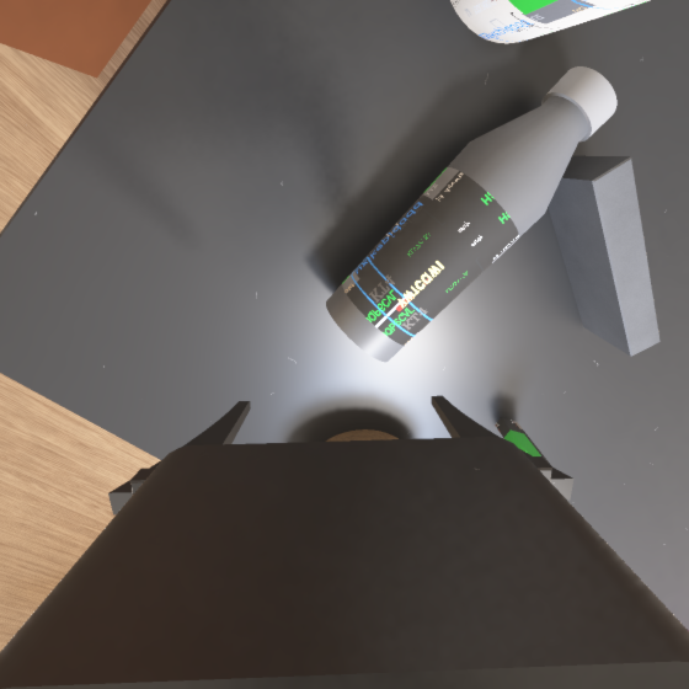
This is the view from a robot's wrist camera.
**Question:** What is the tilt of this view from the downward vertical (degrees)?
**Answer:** 30

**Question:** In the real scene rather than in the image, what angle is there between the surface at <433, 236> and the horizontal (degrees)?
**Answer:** 37

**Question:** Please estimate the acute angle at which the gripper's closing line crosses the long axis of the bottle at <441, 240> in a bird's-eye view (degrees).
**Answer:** 47

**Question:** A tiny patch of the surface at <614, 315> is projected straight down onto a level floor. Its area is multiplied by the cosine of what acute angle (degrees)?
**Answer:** 90

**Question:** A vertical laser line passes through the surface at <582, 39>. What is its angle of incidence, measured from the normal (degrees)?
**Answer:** 0

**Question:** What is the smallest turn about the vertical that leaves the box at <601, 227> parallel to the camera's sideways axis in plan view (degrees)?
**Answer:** 57

